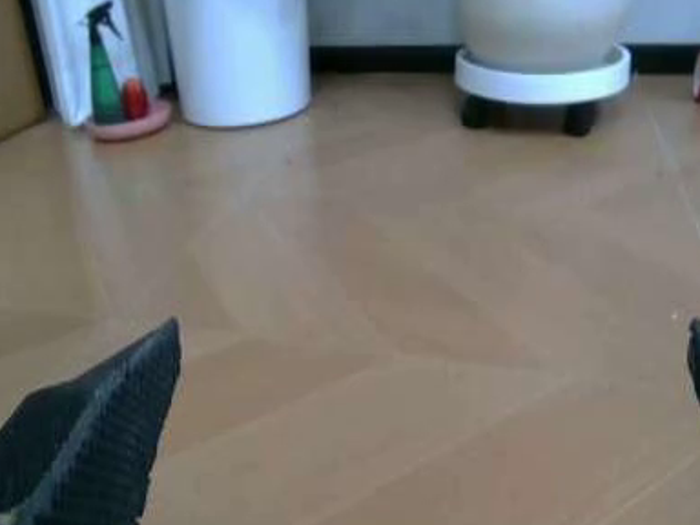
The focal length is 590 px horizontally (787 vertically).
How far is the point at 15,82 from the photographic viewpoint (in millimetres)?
1628

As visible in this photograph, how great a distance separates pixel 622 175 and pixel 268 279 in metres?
0.69

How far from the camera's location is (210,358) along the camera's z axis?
74.5 centimetres

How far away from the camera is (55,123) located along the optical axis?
1682 millimetres

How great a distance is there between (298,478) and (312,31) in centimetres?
154.6

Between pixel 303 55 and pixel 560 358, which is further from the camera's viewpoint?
pixel 303 55

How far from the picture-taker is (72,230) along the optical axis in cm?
109.1

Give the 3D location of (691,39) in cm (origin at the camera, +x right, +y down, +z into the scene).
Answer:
(93.5, -45.6, 162.0)

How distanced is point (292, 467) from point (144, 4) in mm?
1469

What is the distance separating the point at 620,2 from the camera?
4.071 feet

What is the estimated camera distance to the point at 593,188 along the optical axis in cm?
107.2

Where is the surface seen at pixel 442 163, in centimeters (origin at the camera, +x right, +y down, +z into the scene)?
(19.0, -15.1, 123.2)

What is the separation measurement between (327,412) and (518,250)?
0.41 m

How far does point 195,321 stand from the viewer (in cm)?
81.5

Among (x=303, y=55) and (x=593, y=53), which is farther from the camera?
(x=303, y=55)

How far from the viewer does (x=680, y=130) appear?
50.52 inches

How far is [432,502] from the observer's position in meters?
0.53

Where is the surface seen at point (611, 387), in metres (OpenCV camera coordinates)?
(0.292, 0.105, 0.643)

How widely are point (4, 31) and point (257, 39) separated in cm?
68.4

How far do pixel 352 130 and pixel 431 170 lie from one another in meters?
0.31

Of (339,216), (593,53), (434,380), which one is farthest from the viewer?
(593,53)

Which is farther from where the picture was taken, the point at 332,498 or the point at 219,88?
the point at 219,88

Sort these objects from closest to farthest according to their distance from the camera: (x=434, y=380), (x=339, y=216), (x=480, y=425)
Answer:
(x=480, y=425) → (x=434, y=380) → (x=339, y=216)
